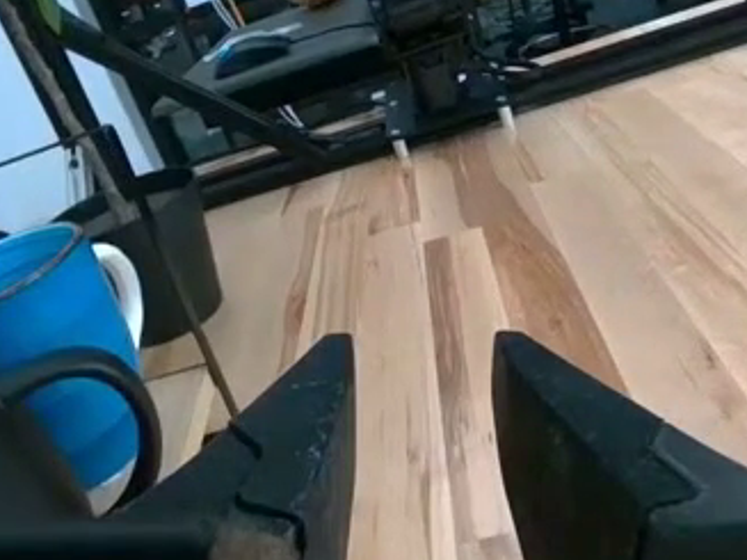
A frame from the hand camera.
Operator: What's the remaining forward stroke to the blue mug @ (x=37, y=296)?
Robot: 16.9 cm.
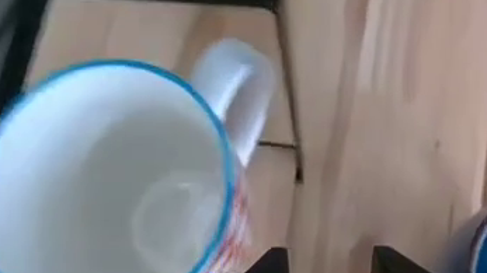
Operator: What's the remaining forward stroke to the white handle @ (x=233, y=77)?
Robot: 6.5 cm.
